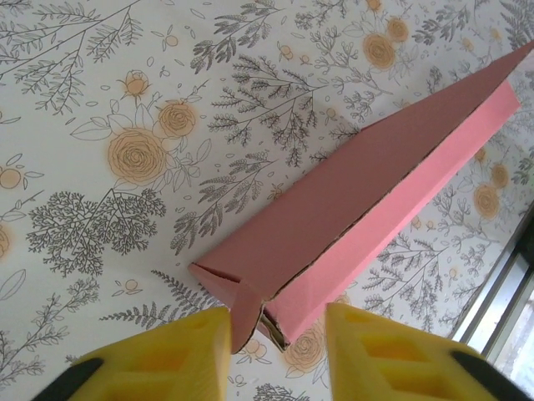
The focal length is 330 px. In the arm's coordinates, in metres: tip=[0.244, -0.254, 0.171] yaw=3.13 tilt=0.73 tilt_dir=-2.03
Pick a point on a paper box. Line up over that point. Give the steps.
Paper box: at (297, 254)
Going straight down, the gripper lands at: (250, 309)
Offset right in the picture ≈ 0.023 m
Offset up in the picture ≈ 0.020 m
Picture right, in the arm's axes = (cos(yaw), sin(yaw)) = (cos(3.13), sin(3.13)) = (-1.000, 0.012)
Picture up, in the arm's axes = (-sin(yaw), cos(yaw)) = (-0.012, -1.000)
Move = offset right × picture right + offset up × picture up = 0.023 × (-1.000, 0.012) + 0.020 × (-0.012, -1.000) = (-0.023, -0.020) m
New position = tip + move = (0.244, -0.254) + (-0.023, -0.020) = (0.221, -0.274) m
Length of the move = √((-0.023)² + (-0.020)²) = 0.030 m
Lined up already (within 0.02 m)? 0.030 ≥ 0.02, so no
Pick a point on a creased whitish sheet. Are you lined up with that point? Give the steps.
Creased whitish sheet: at (158, 120)
Going straight down, the gripper lands at: (250, 309)
Offset right in the picture ≈ -0.034 m
Offset up in the picture ≈ 0.123 m
Picture right, in the arm's axes = (cos(yaw), sin(yaw)) = (cos(3.13), sin(3.13)) = (-1.000, 0.012)
Picture up, in the arm's axes = (-sin(yaw), cos(yaw)) = (-0.012, -1.000)
Move = offset right × picture right + offset up × picture up = -0.034 × (-1.000, 0.012) + 0.123 × (-0.012, -1.000) = (0.033, -0.123) m
New position = tip + move = (0.244, -0.254) + (0.033, -0.123) = (0.277, -0.377) m
Length of the move = √(0.033² + (-0.123)²) = 0.127 m
Lined up (within 0.02 m)? 0.127 ≥ 0.02, so no
